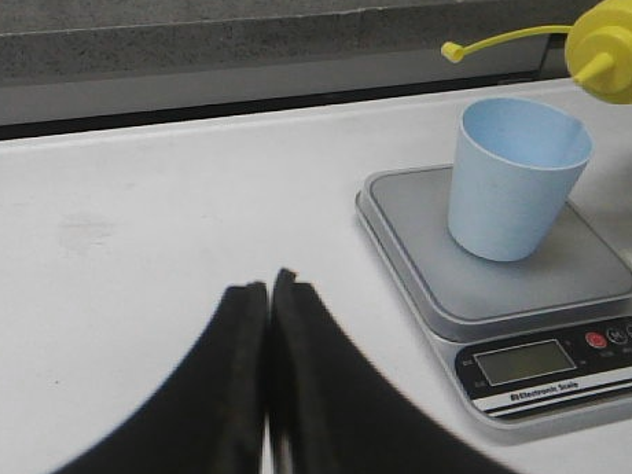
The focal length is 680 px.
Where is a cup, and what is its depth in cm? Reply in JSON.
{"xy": [524, 151], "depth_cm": 42.7}
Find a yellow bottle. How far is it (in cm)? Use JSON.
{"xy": [616, 62], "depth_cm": 38.0}
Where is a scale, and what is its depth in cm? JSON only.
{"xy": [546, 337], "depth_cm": 39.9}
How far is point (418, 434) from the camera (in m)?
0.068
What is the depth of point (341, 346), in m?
0.089
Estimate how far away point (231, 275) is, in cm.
45.1
